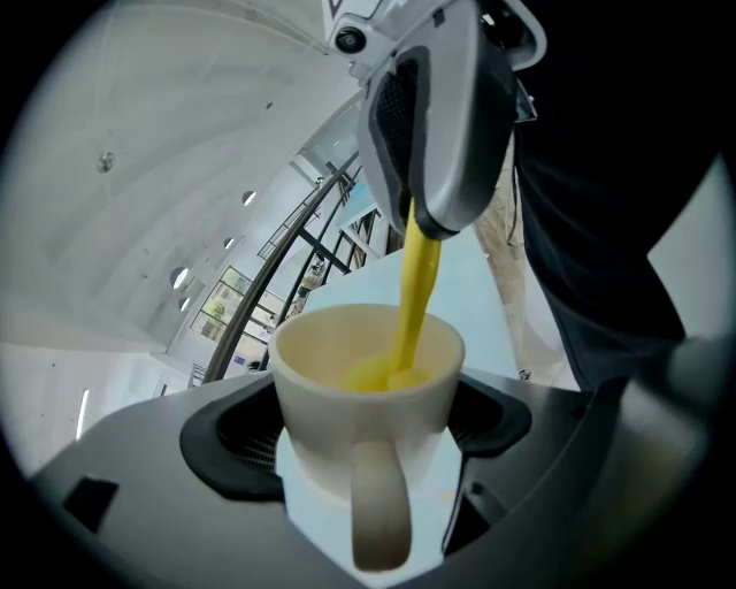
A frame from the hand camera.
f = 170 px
Estimate, in the real 3D scene, the distance from pixel (501,320) to pixel (396,438). Give it in inches. Answer in a sentence.
The distance is about 12 in.
Of the two, pixel (470,338) and pixel (378,264), which is closest to the camera? Answer in a sentence.
I'd say pixel (470,338).
distance camera pixel (268,151)
Give it in inches. Tell me briefly.
Close to 148 in.
Compared with pixel (271,169), is pixel (501,320) farther from the camera?
no
So which is further, pixel (396,438) or pixel (352,193)? Answer in a sentence.
Pixel (352,193) is further.
